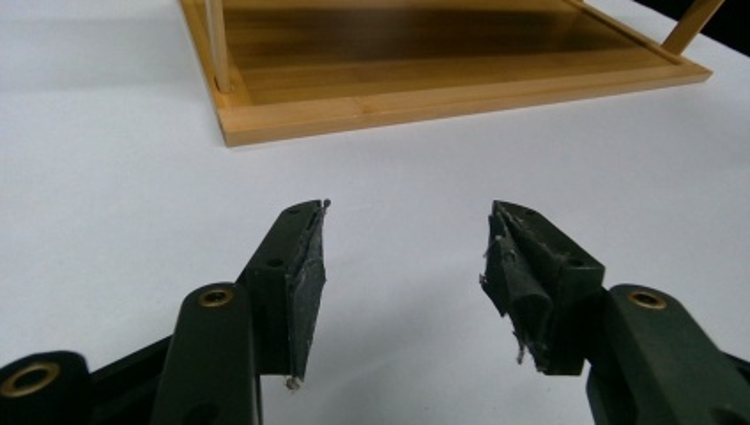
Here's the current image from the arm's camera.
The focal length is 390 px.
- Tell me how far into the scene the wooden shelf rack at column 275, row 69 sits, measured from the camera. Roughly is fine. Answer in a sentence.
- The image puts the wooden shelf rack at column 275, row 69 at a depth of 25 cm.
